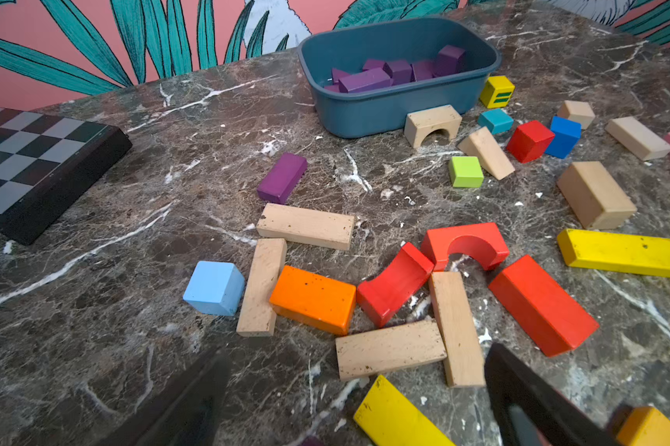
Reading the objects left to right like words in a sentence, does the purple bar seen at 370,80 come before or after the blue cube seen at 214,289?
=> after
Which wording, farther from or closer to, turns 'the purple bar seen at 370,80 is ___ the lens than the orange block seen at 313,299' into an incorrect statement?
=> closer to
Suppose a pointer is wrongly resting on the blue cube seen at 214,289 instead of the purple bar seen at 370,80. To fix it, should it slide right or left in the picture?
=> right
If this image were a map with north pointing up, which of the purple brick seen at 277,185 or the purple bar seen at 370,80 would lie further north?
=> the purple bar
